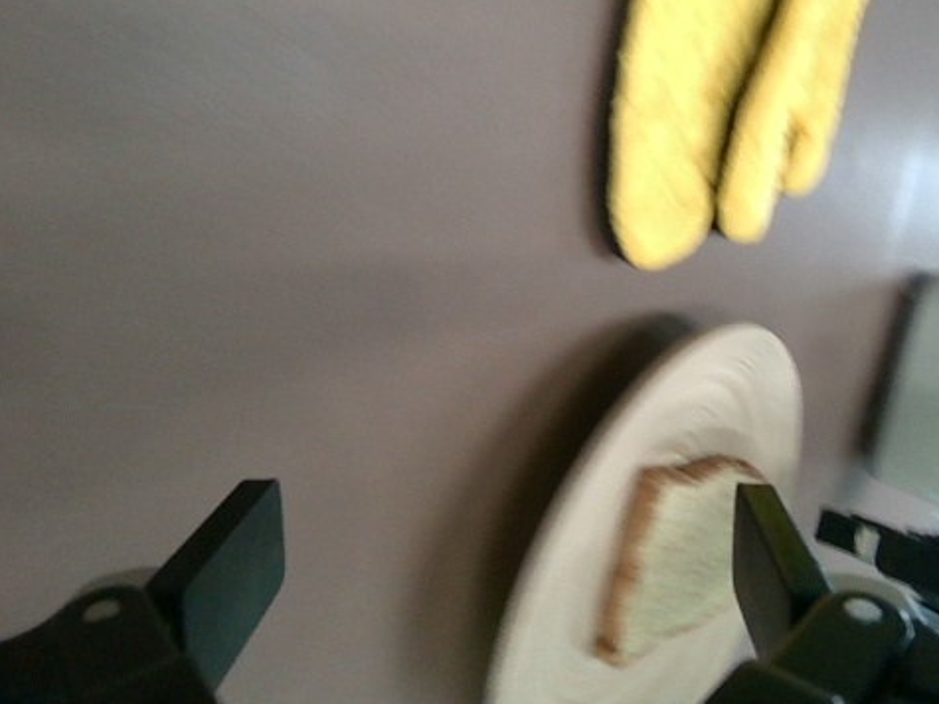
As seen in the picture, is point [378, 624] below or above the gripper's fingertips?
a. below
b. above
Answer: a.
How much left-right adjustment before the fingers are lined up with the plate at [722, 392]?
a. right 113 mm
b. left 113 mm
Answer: a.
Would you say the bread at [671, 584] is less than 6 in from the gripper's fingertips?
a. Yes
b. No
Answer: b.
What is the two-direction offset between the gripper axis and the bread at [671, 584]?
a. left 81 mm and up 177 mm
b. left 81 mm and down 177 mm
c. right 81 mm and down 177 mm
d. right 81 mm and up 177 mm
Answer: c.
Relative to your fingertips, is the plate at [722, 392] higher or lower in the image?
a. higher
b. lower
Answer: a.
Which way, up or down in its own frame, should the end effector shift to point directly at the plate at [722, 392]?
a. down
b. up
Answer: a.
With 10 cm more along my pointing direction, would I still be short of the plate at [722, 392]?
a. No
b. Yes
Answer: b.
